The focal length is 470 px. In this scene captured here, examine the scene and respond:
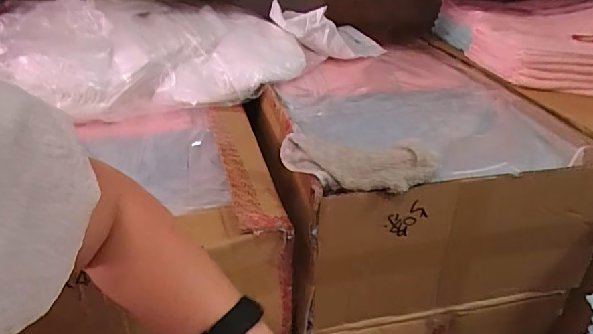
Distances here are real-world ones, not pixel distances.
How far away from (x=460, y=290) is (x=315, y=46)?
1.552 feet

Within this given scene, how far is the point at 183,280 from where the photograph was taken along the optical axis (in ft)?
1.19

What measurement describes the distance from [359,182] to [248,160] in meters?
0.17

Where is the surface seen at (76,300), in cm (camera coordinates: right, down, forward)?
(-21.3, 12.9, 45.0)

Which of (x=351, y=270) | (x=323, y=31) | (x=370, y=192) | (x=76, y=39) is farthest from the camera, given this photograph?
(x=323, y=31)

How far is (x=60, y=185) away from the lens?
0.847 ft

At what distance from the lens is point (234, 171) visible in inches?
22.96

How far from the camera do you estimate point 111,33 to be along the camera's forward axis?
72.1 cm

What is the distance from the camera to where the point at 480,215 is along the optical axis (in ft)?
1.77

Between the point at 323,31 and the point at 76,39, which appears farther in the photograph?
the point at 323,31

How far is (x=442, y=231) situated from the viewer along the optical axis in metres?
0.54

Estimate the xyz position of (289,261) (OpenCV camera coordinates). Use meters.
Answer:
(-0.008, 0.104, 0.515)

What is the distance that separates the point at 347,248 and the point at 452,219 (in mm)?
125

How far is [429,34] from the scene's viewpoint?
109.0 centimetres

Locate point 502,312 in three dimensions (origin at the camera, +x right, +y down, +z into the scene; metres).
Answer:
(0.276, 0.194, 0.627)

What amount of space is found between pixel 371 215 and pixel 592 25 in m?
0.71

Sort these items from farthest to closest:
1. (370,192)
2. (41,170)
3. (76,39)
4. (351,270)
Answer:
(76,39) → (351,270) → (370,192) → (41,170)

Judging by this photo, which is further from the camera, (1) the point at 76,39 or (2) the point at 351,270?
(1) the point at 76,39

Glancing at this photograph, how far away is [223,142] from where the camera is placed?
63.4cm

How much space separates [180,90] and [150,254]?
1.490 feet

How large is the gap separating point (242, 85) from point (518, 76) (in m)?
0.46

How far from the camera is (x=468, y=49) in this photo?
935mm

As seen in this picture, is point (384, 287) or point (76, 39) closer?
point (384, 287)
